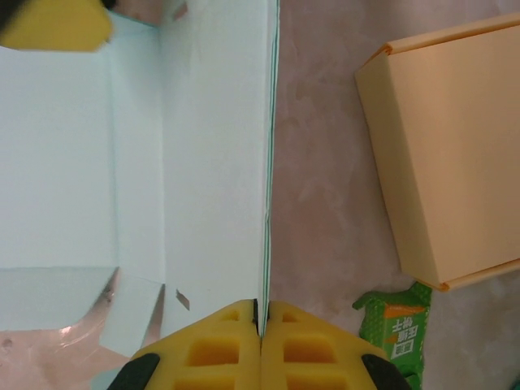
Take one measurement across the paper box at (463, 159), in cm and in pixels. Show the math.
Physical size ≈ 14.9 cm
Edge pixels: (434, 32), (491, 275)
Apparent size = √((491 - 434)² + (275 - 32)²) = 250 px
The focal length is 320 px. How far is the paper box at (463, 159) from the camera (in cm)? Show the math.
Depth = focal length · physical size / apparent size = 320 · 14.9 / 250 = 19.1 cm
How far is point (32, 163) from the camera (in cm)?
19.9
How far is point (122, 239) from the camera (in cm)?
20.8
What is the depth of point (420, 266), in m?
0.21
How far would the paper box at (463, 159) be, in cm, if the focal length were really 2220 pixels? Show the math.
Depth = focal length · physical size / apparent size = 2220 · 14.9 / 250 = 132.3 cm
